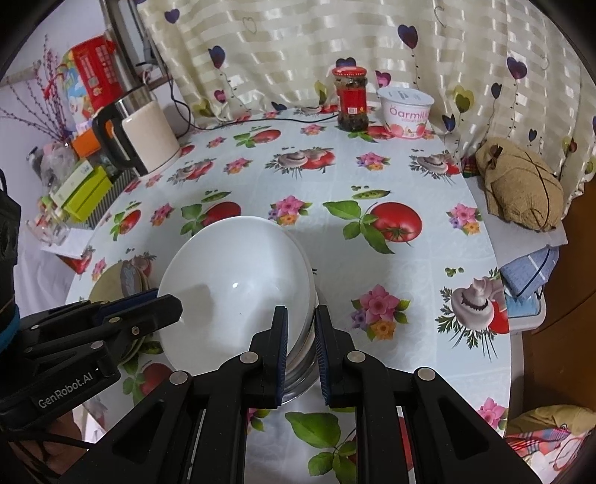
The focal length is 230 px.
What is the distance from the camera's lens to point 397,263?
0.23m

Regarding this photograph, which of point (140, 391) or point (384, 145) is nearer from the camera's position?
point (140, 391)

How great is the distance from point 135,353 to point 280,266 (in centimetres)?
24.0

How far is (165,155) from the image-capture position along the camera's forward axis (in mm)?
464

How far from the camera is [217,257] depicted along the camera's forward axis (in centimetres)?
16.6

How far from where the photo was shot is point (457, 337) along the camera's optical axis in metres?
0.17

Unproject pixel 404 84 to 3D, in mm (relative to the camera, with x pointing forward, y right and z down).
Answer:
(399, 261, -411)

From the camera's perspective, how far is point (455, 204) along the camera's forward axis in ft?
0.86

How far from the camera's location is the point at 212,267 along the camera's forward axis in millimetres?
167

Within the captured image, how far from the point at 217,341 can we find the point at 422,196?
12.06 inches

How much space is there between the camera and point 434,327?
18.6cm

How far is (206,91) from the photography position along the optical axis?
0.49 metres

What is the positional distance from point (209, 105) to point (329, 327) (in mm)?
673

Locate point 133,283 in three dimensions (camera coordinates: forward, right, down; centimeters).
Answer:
(24.7, -21.7, 4.0)

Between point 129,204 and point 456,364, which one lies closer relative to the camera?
point 456,364

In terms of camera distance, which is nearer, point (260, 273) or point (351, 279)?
point (260, 273)

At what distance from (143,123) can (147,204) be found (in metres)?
0.20
